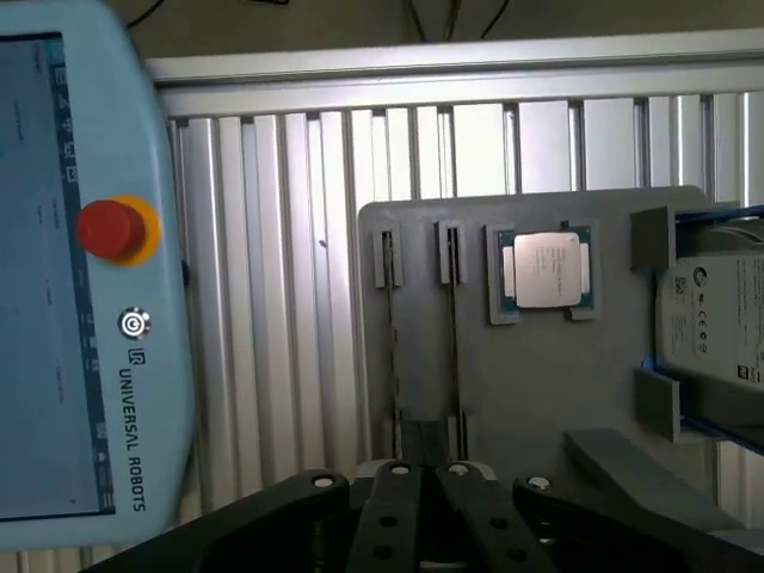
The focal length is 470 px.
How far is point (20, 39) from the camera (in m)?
0.245
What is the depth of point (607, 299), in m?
0.280
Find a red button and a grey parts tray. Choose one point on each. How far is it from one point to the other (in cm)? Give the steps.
Red button: at (110, 227), depth: about 22.8 cm
Grey parts tray: at (531, 379), depth: about 28.2 cm
Offset across the image: about 23.8 cm
Depth offset = 28.2 - 22.8 = 5.4 cm
Distance = sqrt(offset across the image^2 + depth offset^2) = sqrt(23.8^2 + 5.4^2) = 24.4 cm
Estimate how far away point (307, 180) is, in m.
0.290
